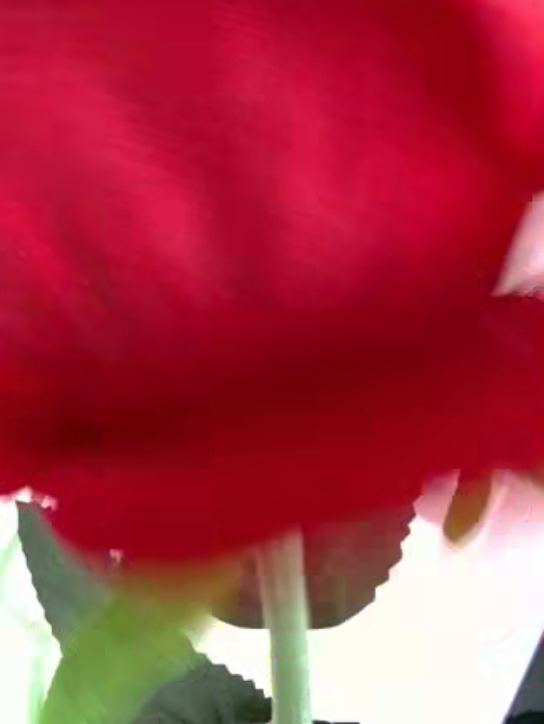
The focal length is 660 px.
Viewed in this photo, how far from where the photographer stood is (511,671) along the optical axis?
16.5 cm

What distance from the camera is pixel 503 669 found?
0.543 ft

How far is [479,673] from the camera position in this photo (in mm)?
167

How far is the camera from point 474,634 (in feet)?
0.555

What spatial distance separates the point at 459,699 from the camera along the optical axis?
0.549 feet

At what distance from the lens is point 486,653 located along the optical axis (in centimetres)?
16.8

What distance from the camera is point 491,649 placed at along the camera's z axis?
0.549 feet
